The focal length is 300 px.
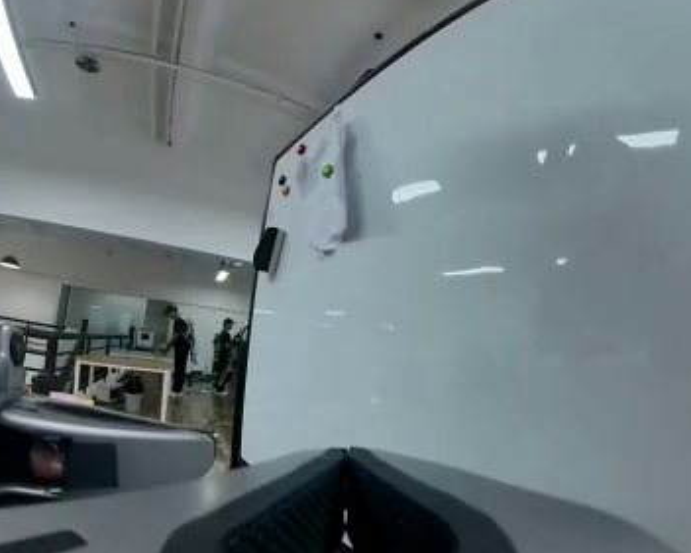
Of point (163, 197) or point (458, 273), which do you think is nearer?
point (458, 273)

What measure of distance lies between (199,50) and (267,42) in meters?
0.580

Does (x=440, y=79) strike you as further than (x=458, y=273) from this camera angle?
Yes

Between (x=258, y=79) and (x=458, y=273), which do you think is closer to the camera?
(x=458, y=273)

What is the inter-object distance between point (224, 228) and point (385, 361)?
317.6 cm

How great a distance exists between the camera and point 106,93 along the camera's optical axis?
89.05 inches

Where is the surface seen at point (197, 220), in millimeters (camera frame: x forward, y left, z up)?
(3014, 1606, 627)

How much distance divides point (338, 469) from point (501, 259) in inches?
11.29

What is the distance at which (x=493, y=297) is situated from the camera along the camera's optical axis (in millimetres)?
303

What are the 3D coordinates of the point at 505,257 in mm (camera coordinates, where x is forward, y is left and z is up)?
(301, -174, 22)

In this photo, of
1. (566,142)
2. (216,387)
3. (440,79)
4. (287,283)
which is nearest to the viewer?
(566,142)

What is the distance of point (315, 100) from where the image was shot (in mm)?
2606

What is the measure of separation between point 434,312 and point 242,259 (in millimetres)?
3173

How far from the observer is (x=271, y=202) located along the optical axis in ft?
2.775

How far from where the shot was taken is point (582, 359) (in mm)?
219

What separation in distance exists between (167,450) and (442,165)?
0.431 metres

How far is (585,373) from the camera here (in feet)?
0.699

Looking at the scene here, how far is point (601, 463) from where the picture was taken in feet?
0.581

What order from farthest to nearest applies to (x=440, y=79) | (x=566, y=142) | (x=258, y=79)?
(x=258, y=79) > (x=440, y=79) > (x=566, y=142)

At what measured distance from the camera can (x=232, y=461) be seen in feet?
2.264

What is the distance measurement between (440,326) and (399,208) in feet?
0.642

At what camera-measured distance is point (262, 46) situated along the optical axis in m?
2.052

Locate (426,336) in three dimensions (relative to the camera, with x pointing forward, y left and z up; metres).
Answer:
(0.356, -0.102, -0.074)
